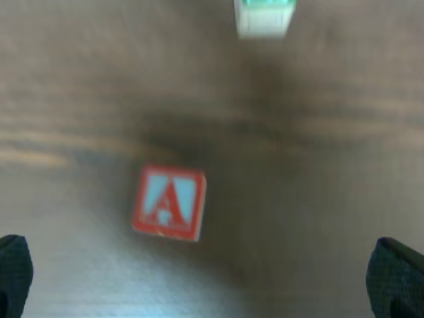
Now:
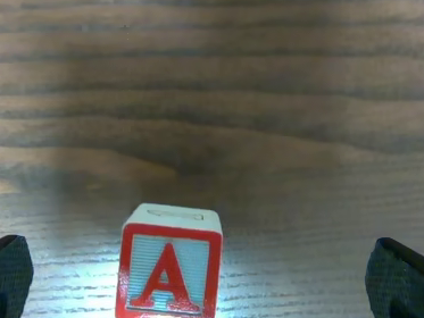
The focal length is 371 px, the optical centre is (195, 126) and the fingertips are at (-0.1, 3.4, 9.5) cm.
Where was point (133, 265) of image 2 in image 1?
[147, 192]
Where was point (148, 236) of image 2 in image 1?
[158, 174]
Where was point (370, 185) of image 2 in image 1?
[312, 168]
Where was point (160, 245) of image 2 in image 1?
[165, 181]
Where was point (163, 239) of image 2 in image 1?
[167, 177]
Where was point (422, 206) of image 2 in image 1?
[348, 185]
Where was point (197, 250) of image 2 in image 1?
[188, 186]
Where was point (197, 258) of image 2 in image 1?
[187, 191]
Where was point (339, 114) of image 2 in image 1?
[288, 123]
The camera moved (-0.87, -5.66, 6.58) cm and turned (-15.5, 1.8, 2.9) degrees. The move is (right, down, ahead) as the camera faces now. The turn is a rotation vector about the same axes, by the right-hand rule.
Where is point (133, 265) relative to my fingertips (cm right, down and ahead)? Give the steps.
Same point in image 1: (147, 192)
Lens distortion: small
With the camera's turn undone = (147, 192) rotated by (15.5, -1.8, -2.9) degrees = (137, 94)
Parallax in y = 94 - 265 = -171 px
Pixels from centre = 94 - 126 = -32 px
Depth = (focal length * move down - pixels from centre * move ahead) / parallax = (371 * (-5.66) - (-32) * 6.58) / (-171) = (-2099.86 - (-210.56)) / (-171) = -1889.3 / (-171) = 11.0 cm
Right of the camera = (x - centre x) * depth / focal length = (133 - 195) * 11.0 / 371 = -1.8 cm
Down from the camera = (y - centre y) * depth / focal length = (265 - 126) * 11.0 / 371 = 4.1 cm
From the fingertips = (right, down, depth) - fingertips = (-1.8, 4.1, 11.0) - (-0.1, 3.4, 9.5) = (-1.7, 0.7, 1.5) cm
Is that point where the fingertips would close? maybe
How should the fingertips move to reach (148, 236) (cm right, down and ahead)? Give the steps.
Same point in image 1: (158, 174)
Lens distortion: small
With the camera's turn undone = (158, 174) rotated by (15.5, -1.8, -2.9) degrees = (146, 75)
Parallax in y = 75 - 236 = -161 px
Pixels from centre = 75 - 126 = -51 px
Depth = (focal length * move down - pixels from centre * move ahead) / parallax = (371 * (-5.66) - (-51) * 6.58) / (-161) = (-2099.86 - (-335.58)) / (-161) = -1764.28 / (-161) = 11.0 cm
Right of the camera = (x - centre x) * depth / focal length = (148 - 195) * 11.0 / 371 = -1.4 cm
Down from the camera = (y - centre y) * depth / focal length = (236 - 126) * 11.0 / 371 = 3.3 cm
From the fingertips = (right, down, depth) - fingertips = (-1.4, 3.3, 11.0) - (-0.1, 3.4, 9.5) = (-1.3, -0.1, 1.5) cm
Is that point where the fingertips would close? maybe
